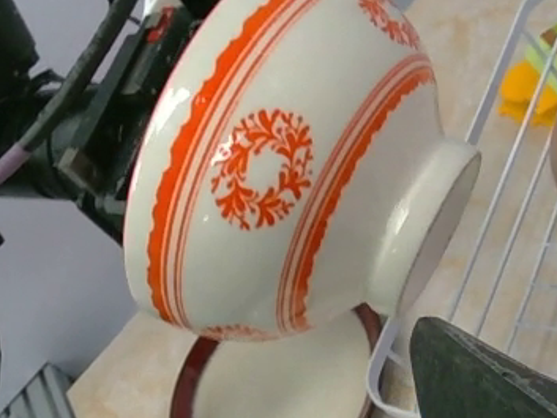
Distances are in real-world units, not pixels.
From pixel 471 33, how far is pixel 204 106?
55.5cm

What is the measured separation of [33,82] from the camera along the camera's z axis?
13.07 inches

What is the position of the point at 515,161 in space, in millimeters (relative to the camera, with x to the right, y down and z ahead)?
(183, -36, 549)

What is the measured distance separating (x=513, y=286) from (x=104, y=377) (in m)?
0.42

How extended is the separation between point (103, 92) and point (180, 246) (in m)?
0.12

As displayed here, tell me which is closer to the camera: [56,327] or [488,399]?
[488,399]

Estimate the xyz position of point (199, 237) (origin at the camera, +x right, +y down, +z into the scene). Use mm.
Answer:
(-21, 8, 181)

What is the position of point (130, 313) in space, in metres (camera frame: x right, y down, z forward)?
(-0.178, 0.125, 0.802)

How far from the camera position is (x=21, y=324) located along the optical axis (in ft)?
2.43

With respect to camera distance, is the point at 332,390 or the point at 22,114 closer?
the point at 22,114

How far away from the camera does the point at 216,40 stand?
18.1 centimetres

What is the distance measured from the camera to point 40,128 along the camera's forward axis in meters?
0.28

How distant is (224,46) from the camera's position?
179 mm

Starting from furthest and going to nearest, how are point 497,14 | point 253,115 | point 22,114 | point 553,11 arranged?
1. point 497,14
2. point 553,11
3. point 22,114
4. point 253,115

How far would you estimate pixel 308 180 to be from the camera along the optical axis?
0.18 m

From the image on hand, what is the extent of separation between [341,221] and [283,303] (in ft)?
0.10

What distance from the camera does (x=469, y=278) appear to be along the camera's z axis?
509 millimetres

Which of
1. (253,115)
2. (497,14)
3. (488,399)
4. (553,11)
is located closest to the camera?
(488,399)

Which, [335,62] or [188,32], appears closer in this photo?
[335,62]

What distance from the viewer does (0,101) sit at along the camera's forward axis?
0.32 metres

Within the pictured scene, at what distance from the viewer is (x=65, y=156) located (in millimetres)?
259

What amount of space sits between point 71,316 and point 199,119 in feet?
2.12

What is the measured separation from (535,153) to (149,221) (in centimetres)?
42.7
